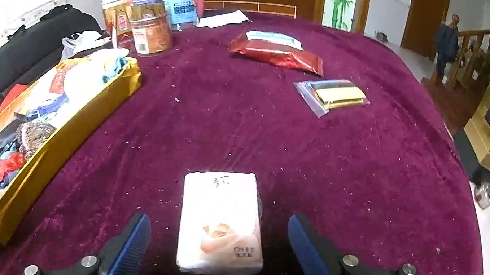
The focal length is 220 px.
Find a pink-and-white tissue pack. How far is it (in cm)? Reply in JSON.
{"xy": [221, 222], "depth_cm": 14.2}
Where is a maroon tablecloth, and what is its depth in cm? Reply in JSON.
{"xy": [221, 114], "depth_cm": 26.0}
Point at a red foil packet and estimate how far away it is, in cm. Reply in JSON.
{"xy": [278, 58], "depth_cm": 34.7}
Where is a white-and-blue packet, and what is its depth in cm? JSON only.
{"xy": [271, 39], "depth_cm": 40.0}
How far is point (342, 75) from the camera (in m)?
0.34
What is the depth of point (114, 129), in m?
0.25
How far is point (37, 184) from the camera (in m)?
0.18
